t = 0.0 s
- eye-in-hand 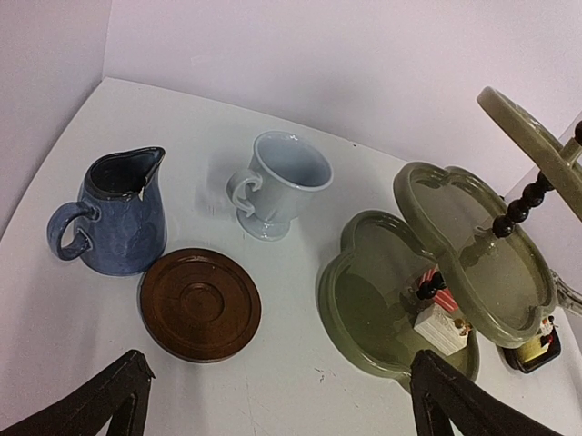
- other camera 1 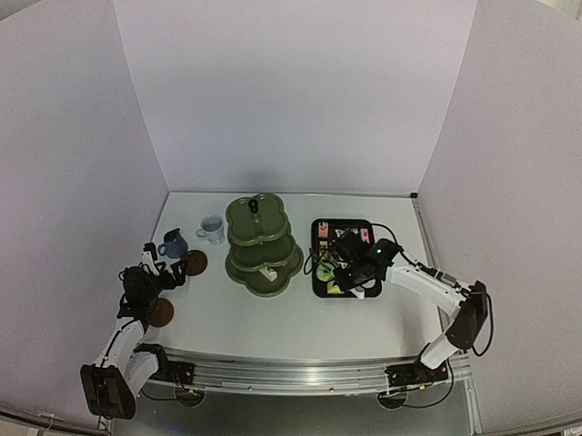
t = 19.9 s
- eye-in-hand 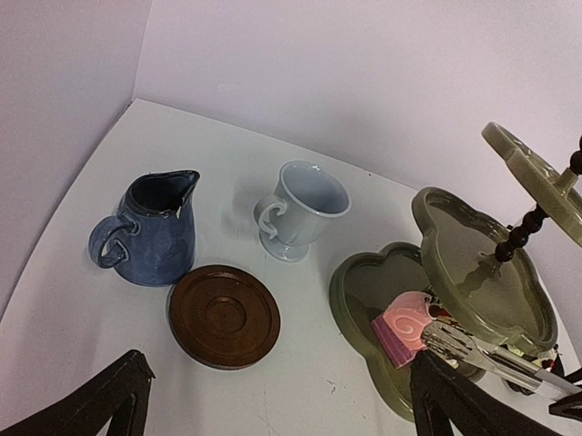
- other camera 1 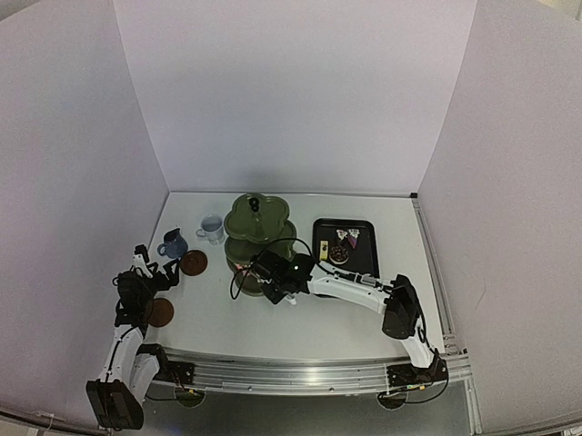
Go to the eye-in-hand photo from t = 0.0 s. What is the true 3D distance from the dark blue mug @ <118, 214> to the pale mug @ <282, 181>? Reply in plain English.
I'd say 5.6 inches.
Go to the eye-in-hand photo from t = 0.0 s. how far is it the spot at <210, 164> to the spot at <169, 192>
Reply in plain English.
Best guess: 3.1 inches.
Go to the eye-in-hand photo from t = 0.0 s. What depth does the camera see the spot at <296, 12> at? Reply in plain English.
16.6 inches or so.
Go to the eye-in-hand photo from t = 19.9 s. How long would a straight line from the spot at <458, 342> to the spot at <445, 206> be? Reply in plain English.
That's roughly 6.5 inches.
